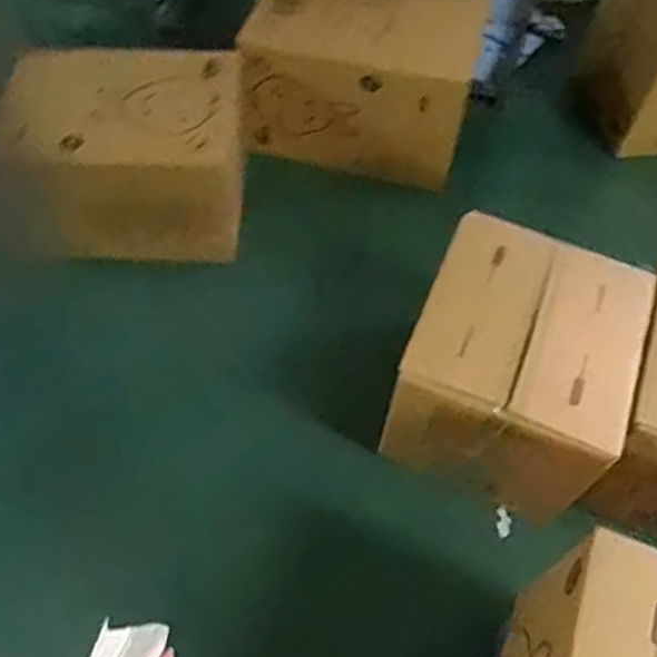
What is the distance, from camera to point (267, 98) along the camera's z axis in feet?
5.43

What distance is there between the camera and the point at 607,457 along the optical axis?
3.563ft

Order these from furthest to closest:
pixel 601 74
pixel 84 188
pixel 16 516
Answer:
pixel 601 74
pixel 16 516
pixel 84 188

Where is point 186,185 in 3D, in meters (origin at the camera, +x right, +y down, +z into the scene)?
(-0.309, -0.313, 1.520)

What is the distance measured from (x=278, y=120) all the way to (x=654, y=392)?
101.8cm

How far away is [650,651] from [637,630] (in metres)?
0.02

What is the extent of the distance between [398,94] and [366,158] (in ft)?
0.61

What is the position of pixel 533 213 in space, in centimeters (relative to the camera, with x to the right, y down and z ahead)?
(54.6, -31.4, 195.1)

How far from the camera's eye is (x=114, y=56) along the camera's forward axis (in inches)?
56.56

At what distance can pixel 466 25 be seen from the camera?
4.999 ft

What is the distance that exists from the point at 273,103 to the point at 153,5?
714 mm

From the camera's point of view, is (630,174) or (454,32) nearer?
(454,32)

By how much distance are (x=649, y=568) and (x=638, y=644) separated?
0.08 meters

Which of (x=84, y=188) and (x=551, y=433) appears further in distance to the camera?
(x=84, y=188)

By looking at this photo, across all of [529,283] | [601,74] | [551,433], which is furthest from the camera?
[601,74]

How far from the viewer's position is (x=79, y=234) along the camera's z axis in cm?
154.6

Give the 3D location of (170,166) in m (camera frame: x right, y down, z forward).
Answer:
(-0.334, -0.345, 1.475)

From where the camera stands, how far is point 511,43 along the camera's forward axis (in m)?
1.85

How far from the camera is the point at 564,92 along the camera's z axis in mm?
1849

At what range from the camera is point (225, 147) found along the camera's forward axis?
1.48 meters

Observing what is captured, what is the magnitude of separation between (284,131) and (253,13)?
29.5cm

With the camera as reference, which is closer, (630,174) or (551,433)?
(551,433)

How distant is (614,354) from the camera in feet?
3.88
